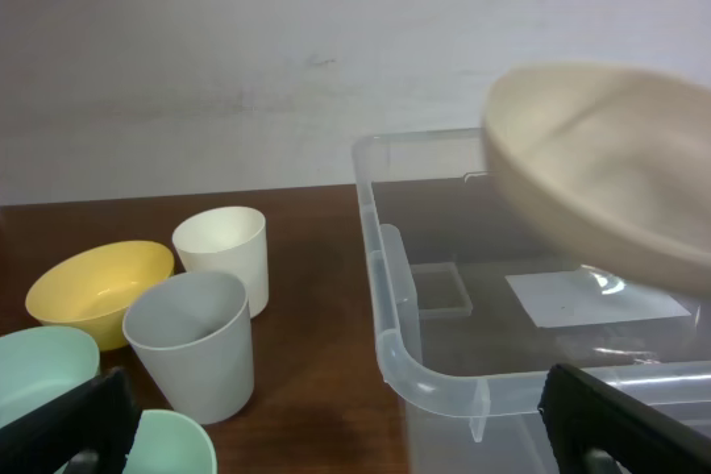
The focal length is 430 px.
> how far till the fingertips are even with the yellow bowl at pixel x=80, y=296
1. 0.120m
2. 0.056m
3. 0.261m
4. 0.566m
3
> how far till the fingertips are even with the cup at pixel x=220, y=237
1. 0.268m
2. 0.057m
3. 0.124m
1
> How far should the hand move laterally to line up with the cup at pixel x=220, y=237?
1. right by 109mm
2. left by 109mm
2
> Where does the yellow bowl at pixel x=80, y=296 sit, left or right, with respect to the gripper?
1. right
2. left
2
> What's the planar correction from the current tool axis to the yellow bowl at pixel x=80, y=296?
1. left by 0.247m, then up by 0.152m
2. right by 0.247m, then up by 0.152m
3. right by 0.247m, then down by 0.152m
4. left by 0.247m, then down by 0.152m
4
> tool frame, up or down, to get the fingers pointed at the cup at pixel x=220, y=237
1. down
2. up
1
